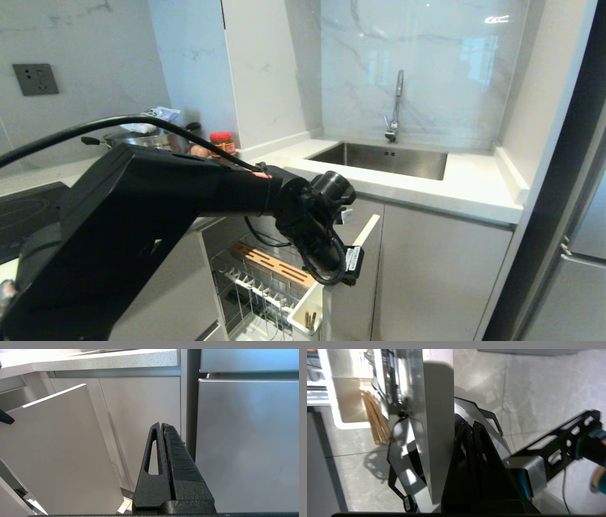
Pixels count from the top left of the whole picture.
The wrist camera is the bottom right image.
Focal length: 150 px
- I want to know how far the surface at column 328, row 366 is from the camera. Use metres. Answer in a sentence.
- The surface at column 328, row 366 lies at roughly 0.235 metres from the camera.
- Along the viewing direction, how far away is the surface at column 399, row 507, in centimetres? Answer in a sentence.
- Measured from the camera, the surface at column 399, row 507 is 106.3 centimetres away.
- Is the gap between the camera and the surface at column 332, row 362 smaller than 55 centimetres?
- Yes.
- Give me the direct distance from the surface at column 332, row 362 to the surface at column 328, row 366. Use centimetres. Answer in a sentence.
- The distance from the surface at column 332, row 362 to the surface at column 328, row 366 is 1.6 centimetres.
